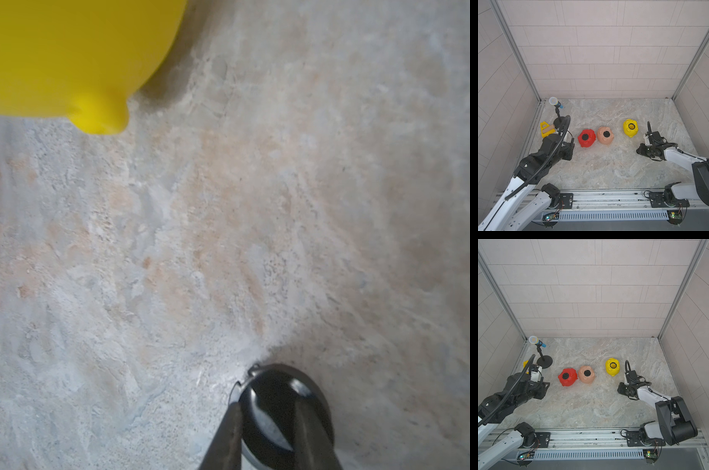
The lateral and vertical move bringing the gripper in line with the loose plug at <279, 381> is zero centimetres to the right and one centimetre up.
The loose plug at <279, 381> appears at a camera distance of nine centimetres.
